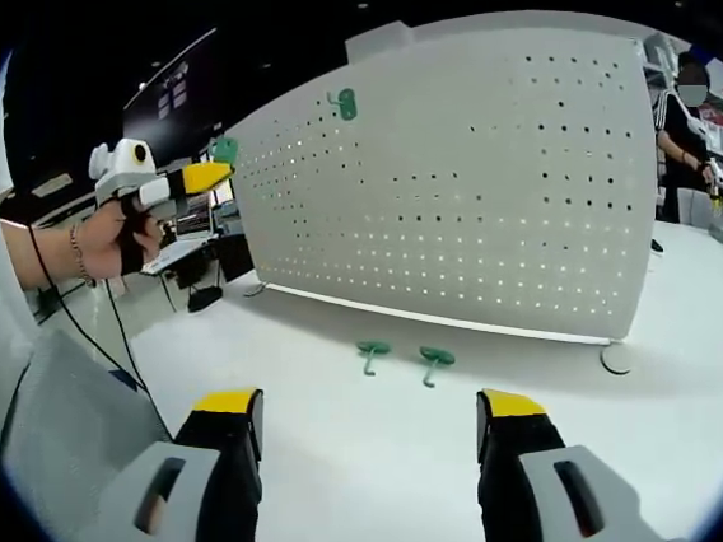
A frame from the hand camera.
Measured point to point, pixel (234, 409) and the white table at (364, 463) are 0.170 m apart.
Pixel (290, 172) and pixel (409, 253) are 0.238 m apart.
When the white table at (364, 463) and pixel (234, 409) are compared by distance to the camera, the closer is pixel (234, 409).
Of pixel (409, 253) and pixel (476, 480), the more remote from the camera is pixel (409, 253).
The range from the camera to pixel (290, 172) is 0.417 m.
Pixel (476, 480) and pixel (469, 246) sit about 0.252 m from each other.
Pixel (533, 247) lies at roughly 0.257 m from the camera.
The photo places pixel (469, 246) at a depth of 0.304 m.
